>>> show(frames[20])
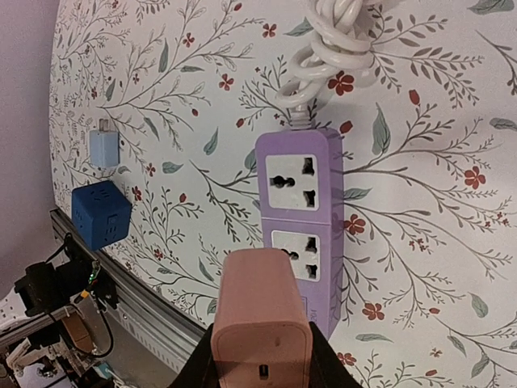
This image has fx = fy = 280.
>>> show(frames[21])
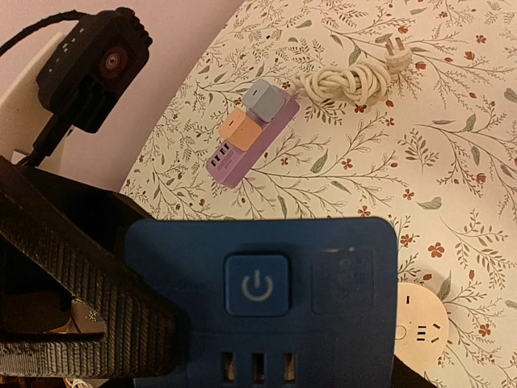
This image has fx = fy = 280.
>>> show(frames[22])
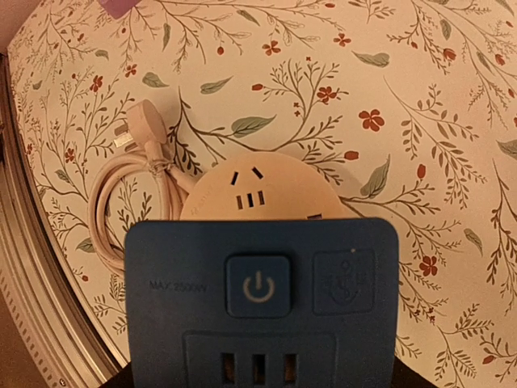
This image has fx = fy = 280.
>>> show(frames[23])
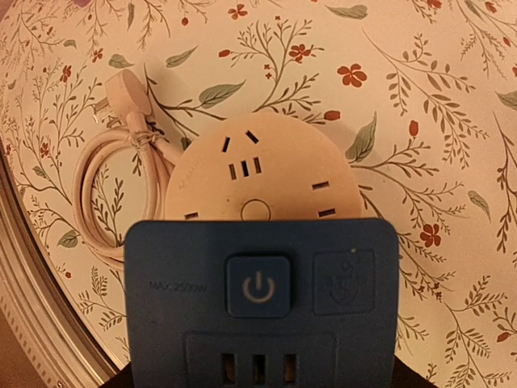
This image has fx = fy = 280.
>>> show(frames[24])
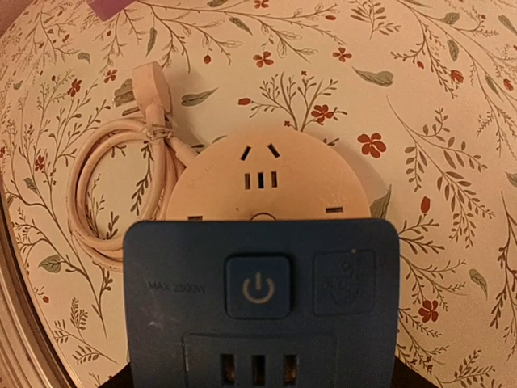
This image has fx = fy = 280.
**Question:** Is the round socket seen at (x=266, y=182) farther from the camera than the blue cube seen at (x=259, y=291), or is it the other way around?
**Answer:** round socket

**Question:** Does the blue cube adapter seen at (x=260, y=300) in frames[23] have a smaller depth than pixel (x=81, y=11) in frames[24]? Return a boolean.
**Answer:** True

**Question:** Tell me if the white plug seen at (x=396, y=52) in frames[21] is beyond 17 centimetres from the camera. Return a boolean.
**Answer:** True

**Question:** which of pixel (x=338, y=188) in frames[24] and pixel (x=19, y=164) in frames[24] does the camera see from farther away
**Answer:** pixel (x=19, y=164) in frames[24]

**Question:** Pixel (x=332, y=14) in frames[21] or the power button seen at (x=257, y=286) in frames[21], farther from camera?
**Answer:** pixel (x=332, y=14) in frames[21]

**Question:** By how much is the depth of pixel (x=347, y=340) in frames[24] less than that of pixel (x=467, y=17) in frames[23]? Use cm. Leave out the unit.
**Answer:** 8.0

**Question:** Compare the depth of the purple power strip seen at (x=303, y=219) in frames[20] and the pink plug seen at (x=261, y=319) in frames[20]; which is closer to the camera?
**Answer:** pink plug

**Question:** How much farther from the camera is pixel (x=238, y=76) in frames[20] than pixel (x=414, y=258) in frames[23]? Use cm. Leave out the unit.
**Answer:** 6.4

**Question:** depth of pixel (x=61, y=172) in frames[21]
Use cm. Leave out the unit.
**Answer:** 51.1

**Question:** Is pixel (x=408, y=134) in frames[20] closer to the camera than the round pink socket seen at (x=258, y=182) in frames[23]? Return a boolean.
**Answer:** False

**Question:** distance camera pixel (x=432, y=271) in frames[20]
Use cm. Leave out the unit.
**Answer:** 15.9

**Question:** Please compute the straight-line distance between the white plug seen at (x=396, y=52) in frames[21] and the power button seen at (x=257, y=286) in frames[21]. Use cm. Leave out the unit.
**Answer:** 33.1

